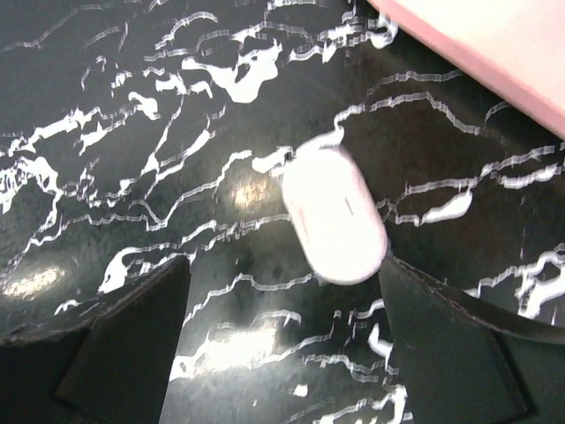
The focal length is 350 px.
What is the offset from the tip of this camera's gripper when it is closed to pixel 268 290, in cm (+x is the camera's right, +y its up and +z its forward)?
(-0.7, -2.1, 3.7)

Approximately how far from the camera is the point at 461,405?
0.258 ft

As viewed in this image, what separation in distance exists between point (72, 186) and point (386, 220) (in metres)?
0.184

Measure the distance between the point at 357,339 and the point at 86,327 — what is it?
5.42 inches

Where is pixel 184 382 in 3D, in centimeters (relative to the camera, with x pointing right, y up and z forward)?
(-5.6, -9.2, 19.0)

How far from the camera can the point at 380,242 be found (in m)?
0.162

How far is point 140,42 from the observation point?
8.10 inches

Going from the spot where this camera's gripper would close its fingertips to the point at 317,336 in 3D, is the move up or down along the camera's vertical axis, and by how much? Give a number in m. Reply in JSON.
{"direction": "down", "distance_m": 0.044}

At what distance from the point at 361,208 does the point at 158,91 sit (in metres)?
0.137

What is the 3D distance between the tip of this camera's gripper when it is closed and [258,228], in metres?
0.044

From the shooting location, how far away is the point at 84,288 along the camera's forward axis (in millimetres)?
202

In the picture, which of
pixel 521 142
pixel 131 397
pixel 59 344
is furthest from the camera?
pixel 521 142

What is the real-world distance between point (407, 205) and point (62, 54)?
0.226m

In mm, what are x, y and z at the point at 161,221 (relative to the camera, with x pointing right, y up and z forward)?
(-71, -3, 197)

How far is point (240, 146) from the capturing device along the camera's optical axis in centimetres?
19.3

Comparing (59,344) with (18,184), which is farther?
(18,184)

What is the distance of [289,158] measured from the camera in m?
0.189

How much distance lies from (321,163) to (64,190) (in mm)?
157

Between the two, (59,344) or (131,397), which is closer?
(59,344)

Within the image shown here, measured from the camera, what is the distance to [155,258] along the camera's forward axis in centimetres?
19.7

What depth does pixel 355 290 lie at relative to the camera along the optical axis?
180 millimetres

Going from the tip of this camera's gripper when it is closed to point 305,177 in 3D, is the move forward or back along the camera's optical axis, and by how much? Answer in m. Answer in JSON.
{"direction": "forward", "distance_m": 0.021}

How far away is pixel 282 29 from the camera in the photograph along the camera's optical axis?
0.634 ft

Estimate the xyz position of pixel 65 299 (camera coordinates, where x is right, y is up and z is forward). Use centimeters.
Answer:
(-13.1, -4.9, 20.3)

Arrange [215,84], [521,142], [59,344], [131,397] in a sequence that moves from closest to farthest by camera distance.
1. [59,344]
2. [131,397]
3. [521,142]
4. [215,84]

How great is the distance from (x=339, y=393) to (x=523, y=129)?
0.538ft
